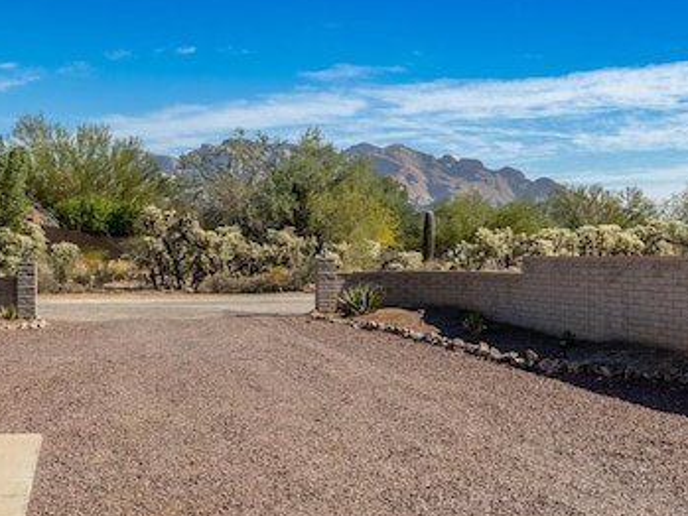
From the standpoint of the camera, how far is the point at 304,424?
8.13 meters

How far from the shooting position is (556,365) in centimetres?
1195

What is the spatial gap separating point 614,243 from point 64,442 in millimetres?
18163

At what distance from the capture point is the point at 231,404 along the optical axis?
903 centimetres

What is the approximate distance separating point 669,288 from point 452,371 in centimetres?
320

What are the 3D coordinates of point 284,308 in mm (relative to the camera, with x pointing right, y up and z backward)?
(-1414, -1194, -22168)

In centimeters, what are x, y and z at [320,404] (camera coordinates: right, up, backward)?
(-24, -144, -919)

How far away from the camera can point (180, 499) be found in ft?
18.4

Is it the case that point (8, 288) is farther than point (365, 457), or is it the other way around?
point (8, 288)

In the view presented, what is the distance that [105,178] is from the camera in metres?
42.4

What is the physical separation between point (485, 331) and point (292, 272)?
44.1ft

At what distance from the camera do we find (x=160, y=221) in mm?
29347

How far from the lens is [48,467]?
6255 mm

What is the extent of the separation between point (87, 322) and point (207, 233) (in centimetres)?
1164

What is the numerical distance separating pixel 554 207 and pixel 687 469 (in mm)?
33063

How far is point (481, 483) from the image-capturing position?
6.23 meters

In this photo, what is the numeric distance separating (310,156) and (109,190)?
391 inches

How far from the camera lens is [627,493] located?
6.14m

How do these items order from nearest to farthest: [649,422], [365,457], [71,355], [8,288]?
[365,457]
[649,422]
[71,355]
[8,288]

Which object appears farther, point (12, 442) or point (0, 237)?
point (0, 237)

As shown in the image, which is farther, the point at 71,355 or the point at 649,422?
the point at 71,355

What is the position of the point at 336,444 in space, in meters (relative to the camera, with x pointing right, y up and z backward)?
(-0.07, -1.46, -7.35)

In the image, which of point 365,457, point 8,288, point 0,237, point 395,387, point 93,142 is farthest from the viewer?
point 93,142
